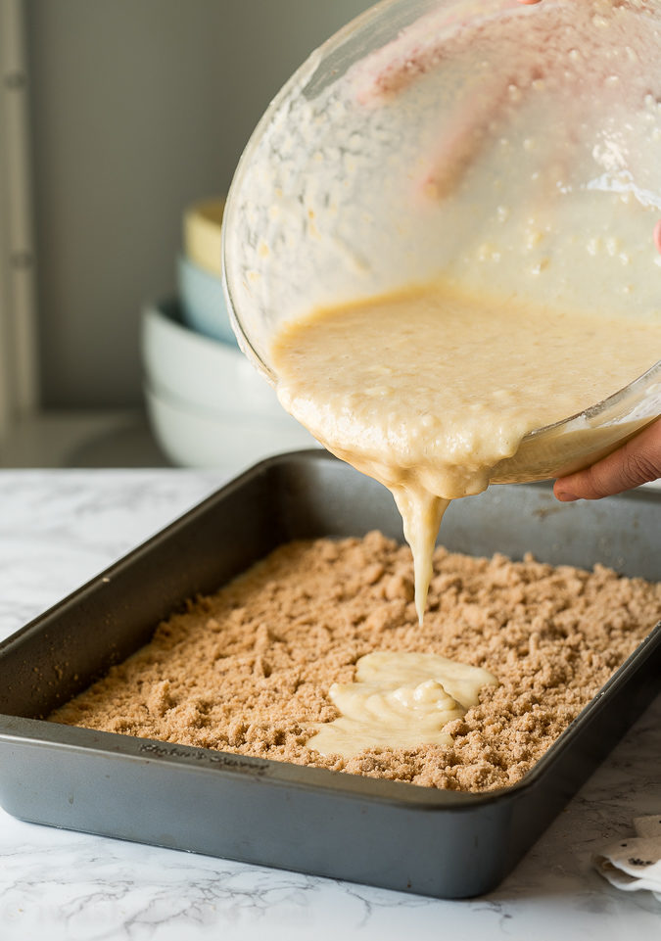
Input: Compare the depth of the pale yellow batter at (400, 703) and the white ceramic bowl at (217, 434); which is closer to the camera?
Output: The pale yellow batter.
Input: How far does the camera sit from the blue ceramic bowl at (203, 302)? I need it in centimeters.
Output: 149.5 centimeters.
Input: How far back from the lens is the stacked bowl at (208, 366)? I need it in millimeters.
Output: 1467 millimeters.
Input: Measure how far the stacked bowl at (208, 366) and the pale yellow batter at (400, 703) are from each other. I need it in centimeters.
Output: 47.5 centimeters.
